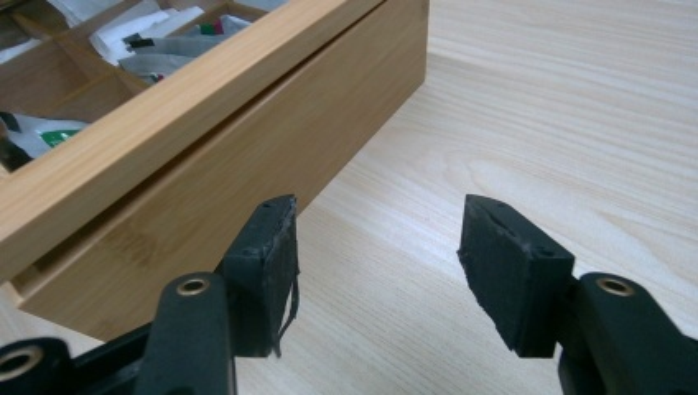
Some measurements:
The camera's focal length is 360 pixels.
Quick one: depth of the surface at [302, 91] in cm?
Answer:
16 centimetres.
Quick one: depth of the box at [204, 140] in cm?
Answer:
13 centimetres.
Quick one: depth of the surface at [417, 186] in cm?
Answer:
20 centimetres.
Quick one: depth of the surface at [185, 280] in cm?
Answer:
7 centimetres.
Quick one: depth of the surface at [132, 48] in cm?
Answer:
16 centimetres.
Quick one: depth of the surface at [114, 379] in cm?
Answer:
6 centimetres.
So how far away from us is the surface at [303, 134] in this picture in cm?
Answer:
17 centimetres.
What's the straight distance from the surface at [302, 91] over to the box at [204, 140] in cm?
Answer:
5 centimetres.
